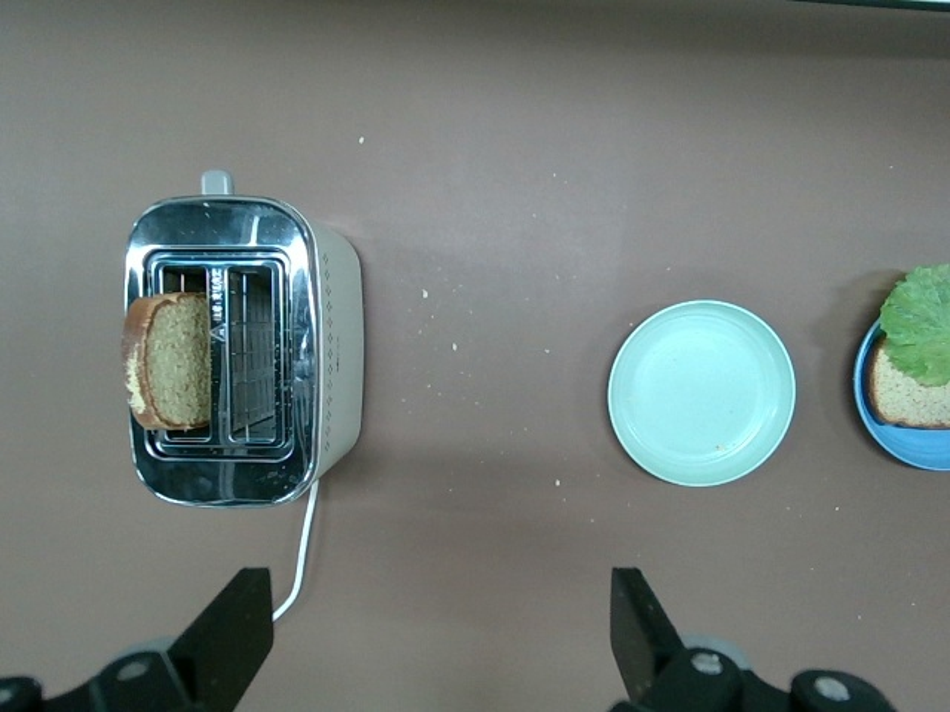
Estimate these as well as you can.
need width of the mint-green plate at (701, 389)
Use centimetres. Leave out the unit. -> 19.8
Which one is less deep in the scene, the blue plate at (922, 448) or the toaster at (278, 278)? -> toaster
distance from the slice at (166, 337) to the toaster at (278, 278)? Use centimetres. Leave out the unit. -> 9.1
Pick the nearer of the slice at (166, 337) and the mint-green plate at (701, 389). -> slice
